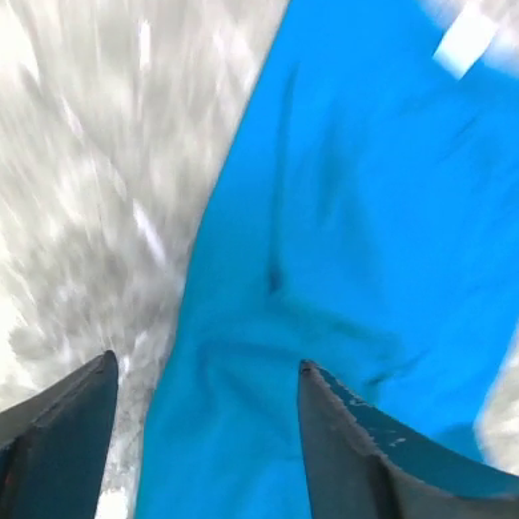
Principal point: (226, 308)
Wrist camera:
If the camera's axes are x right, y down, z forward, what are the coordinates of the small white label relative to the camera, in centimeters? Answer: [16.5, -18.5, 34.5]
